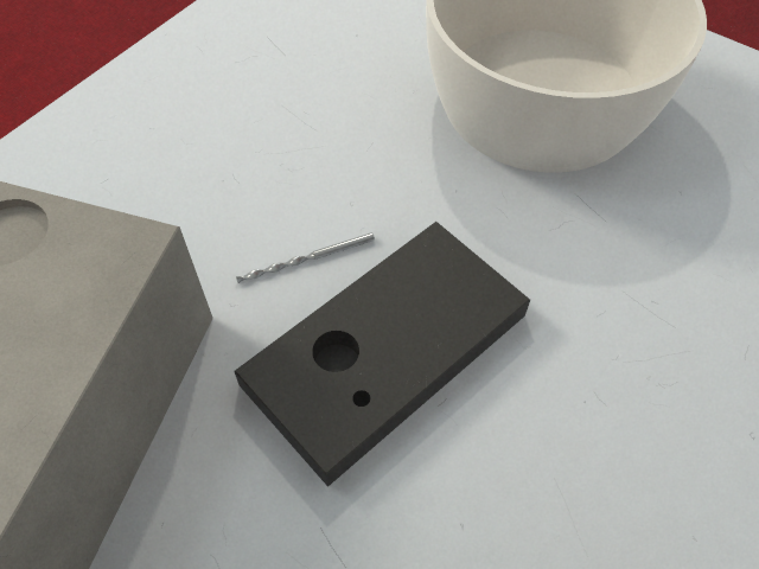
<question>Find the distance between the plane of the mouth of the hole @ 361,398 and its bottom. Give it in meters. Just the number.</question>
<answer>0.01</answer>
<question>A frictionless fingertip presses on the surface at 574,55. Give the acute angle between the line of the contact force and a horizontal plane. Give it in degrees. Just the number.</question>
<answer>90</answer>
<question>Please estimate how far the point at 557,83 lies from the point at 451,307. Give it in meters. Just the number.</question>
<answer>0.15</answer>
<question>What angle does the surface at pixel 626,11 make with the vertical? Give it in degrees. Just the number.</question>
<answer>12</answer>
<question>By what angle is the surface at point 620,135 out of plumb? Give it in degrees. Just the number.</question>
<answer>12</answer>
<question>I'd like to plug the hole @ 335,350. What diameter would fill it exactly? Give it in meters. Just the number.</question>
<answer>0.02</answer>
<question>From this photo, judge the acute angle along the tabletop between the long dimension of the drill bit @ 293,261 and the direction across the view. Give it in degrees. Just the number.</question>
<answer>22</answer>
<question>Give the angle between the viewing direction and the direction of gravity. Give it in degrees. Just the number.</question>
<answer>33</answer>
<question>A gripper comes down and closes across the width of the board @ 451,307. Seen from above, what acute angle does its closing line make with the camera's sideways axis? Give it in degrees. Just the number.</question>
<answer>47</answer>
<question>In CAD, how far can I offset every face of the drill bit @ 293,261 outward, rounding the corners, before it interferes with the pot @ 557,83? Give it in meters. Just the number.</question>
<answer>0.07</answer>
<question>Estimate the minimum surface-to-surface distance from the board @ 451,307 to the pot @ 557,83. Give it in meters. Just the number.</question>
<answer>0.05</answer>
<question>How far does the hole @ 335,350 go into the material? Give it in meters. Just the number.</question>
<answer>0.01</answer>
